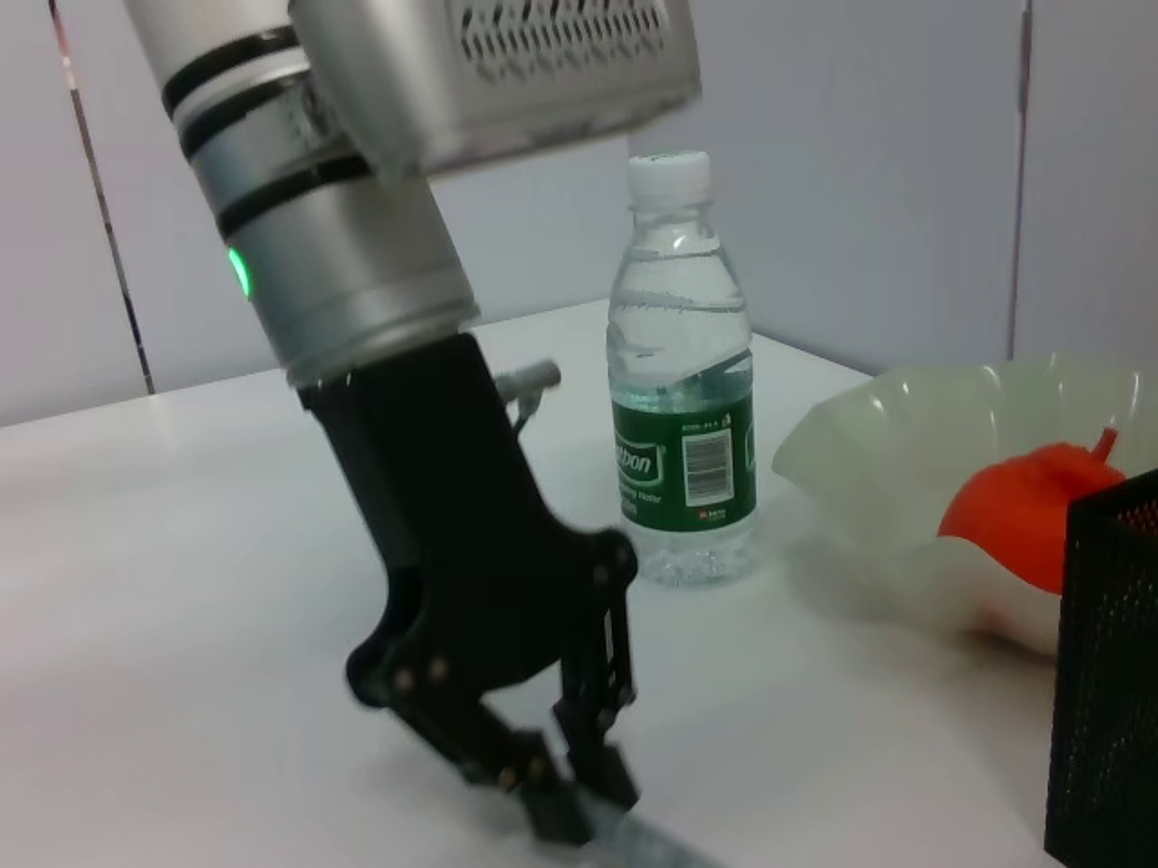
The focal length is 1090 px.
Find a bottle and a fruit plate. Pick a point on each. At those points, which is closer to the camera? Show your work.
Bottle: pixel (677, 330), depth ≈ 42.5 cm
Fruit plate: pixel (882, 452), depth ≈ 49.9 cm
Depths: 42.5 < 49.9
Answer: bottle
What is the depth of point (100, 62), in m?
0.722
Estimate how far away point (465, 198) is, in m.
0.859
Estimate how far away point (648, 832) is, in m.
0.312
